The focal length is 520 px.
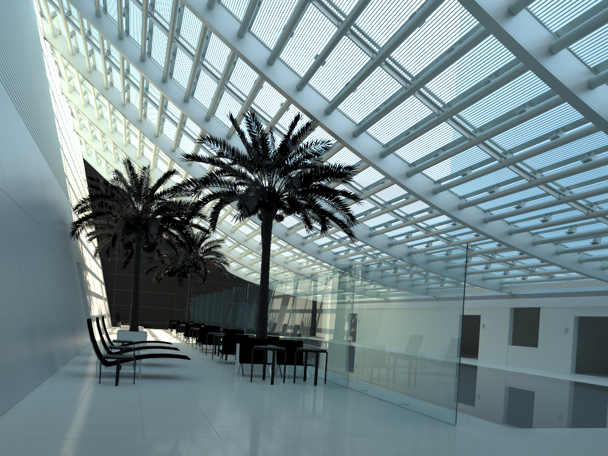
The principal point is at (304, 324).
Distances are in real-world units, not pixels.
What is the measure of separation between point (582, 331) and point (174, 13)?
19.2 metres

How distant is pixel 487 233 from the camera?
1560 cm

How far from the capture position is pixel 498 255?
1958 cm

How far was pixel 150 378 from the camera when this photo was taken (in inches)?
419

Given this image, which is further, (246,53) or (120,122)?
(120,122)

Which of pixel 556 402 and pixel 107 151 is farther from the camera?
pixel 107 151

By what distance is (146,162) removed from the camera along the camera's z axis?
29.8 metres

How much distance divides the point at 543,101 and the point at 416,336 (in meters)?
5.65

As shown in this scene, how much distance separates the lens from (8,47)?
11.9 m

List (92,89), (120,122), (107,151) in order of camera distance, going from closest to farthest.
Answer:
(92,89)
(120,122)
(107,151)

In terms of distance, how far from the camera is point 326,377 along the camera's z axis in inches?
435

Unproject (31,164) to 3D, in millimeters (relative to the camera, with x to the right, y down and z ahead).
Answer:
(-6461, -3793, 12259)

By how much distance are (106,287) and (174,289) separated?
208 inches

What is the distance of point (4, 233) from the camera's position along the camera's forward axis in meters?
8.13

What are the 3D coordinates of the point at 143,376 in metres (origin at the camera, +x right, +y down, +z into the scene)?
(-3.39, 1.10, 10.96)

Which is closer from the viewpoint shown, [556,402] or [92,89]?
[556,402]

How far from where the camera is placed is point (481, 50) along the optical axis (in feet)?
111

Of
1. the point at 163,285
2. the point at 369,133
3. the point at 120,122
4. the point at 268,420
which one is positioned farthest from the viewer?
the point at 163,285

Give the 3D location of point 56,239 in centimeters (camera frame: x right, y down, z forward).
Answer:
(-703, -241, 1471)

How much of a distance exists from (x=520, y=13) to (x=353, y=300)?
584cm

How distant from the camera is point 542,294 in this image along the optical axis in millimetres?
21845

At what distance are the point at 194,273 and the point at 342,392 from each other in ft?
103

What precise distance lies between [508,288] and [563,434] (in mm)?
16525
